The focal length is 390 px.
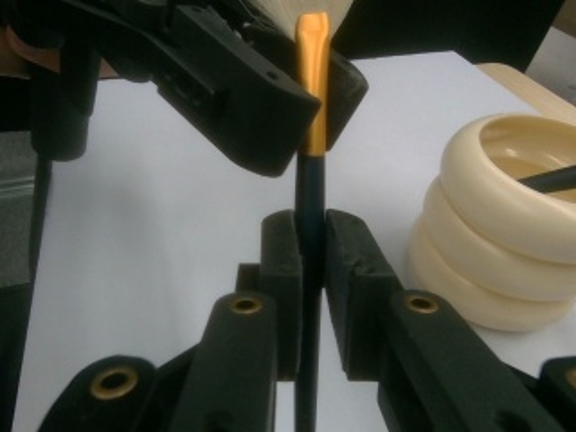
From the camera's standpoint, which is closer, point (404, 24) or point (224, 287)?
point (224, 287)

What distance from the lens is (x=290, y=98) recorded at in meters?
0.081

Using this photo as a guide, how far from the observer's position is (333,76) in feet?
0.334

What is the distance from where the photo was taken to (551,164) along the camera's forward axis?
249mm

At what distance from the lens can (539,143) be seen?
9.57 inches

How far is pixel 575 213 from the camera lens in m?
0.176

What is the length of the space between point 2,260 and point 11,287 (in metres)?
0.896

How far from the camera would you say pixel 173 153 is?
0.338 meters

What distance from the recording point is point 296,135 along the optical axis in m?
0.087

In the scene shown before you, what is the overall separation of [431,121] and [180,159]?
0.253 m

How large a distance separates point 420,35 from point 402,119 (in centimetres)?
53.7

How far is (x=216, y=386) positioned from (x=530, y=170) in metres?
0.261

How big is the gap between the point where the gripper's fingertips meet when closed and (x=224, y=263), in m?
0.159

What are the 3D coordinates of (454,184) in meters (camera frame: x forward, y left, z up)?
(0.209, -0.087, 0.017)

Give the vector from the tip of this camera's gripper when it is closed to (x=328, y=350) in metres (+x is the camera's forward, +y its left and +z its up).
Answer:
(0.113, -0.019, -0.070)

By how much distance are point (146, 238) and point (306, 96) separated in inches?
8.59

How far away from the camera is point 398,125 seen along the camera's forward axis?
39.6cm

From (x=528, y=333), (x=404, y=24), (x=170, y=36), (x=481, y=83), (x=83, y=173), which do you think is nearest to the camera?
(x=170, y=36)

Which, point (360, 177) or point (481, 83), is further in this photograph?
point (481, 83)

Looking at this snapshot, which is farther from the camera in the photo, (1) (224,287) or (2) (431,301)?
(1) (224,287)

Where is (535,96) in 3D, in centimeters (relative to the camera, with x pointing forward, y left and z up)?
(49.1, -30.4, 14.7)

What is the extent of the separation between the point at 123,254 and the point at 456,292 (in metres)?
0.212

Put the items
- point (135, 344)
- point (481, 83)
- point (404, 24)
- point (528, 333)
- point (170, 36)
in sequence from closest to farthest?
point (170, 36) < point (135, 344) < point (528, 333) < point (481, 83) < point (404, 24)

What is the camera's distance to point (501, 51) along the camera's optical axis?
972 mm

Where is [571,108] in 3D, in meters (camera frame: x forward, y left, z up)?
(0.485, -0.344, 0.130)

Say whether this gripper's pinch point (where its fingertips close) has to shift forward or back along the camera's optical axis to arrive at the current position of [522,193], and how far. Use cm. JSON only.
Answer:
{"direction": "forward", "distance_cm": 7.1}

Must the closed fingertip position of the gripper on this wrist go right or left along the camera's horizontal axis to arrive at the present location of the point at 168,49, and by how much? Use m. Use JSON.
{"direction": "left", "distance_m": 0.032}
